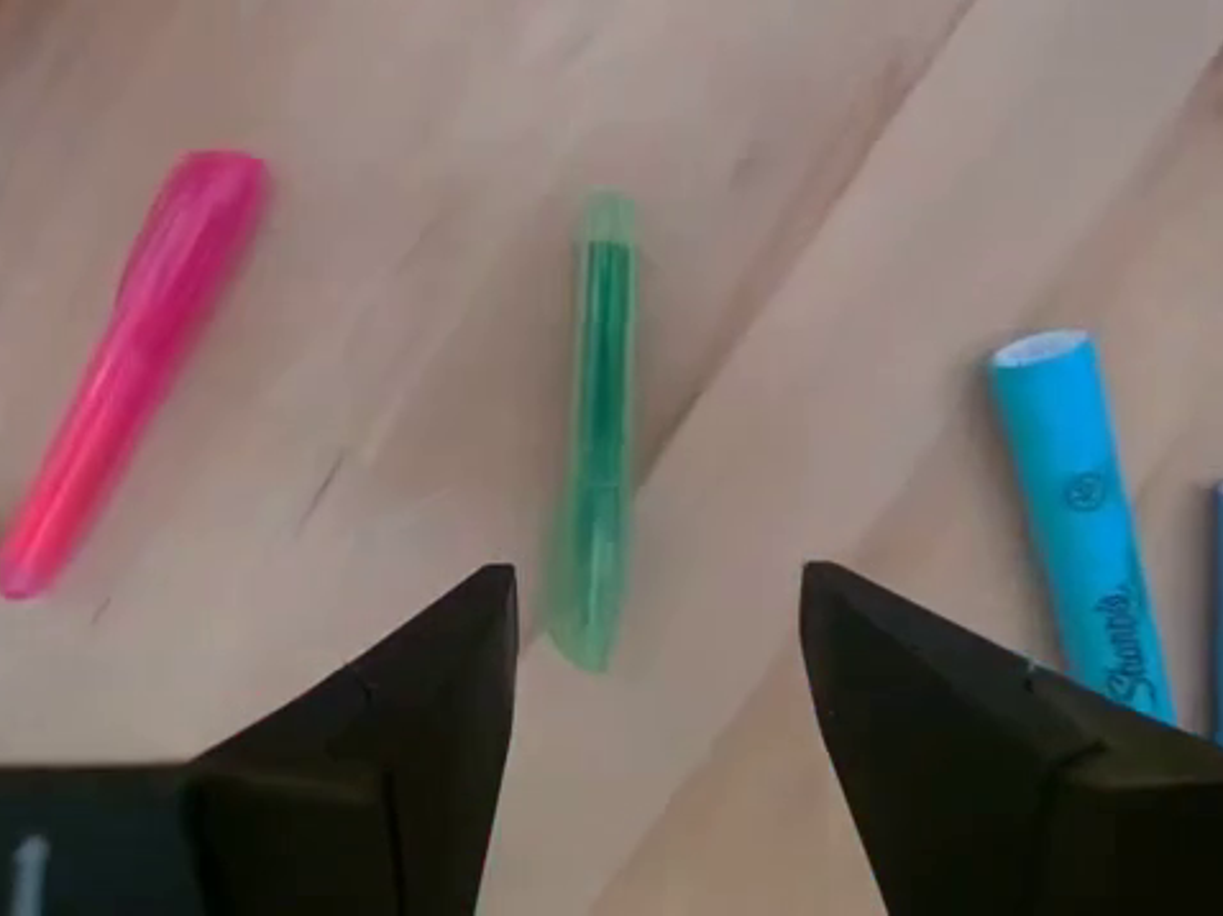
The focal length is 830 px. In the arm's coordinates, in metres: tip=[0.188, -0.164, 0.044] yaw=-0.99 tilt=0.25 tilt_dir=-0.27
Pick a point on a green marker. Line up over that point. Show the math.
Green marker: pixel (602, 423)
Where the gripper would land: (590, 510)
Offset right in the image ≈ 0.003 m
Offset up in the image ≈ 0.017 m
Image right, in the arm's axes = (cos(yaw), sin(yaw)) = (cos(-0.99), sin(-0.99)) = (0.549, -0.836)
Image up, in the arm's axes = (-sin(yaw), cos(yaw)) = (0.836, 0.549)
Move = offset right × image right + offset up × image up = 0.003 × (0.549, -0.836) + 0.017 × (0.836, 0.549) = (0.016, 0.007) m
New position = tip + move = (0.188, -0.164) + (0.016, 0.007) = (0.204, -0.157) m
Length of the move = √(0.016² + 0.007²) = 0.017 m
Lined up already (within 0.02 m)? 0.017 < 0.02, so yes
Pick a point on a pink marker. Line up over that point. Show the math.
Pink marker: pixel (129, 367)
Where the gripper would land: (590, 510)
Offset right in the image ≈ -0.081 m
Offset up in the image ≈ 0.029 m
Image right, in the arm's axes = (cos(yaw), sin(yaw)) = (cos(-0.99), sin(-0.99)) = (0.549, -0.836)
Image up, in the arm's axes = (-sin(yaw), cos(yaw)) = (0.836, 0.549)
Move = offset right × image right + offset up × image up = -0.081 × (0.549, -0.836) + 0.029 × (0.836, 0.549) = (-0.020, 0.084) m
New position = tip + move = (0.188, -0.164) + (-0.020, 0.084) = (0.168, -0.080) m
Length of the move = √((-0.020)² + 0.084²) = 0.086 m
Lined up already (within 0.02 m)? 0.086 ≥ 0.02, so no
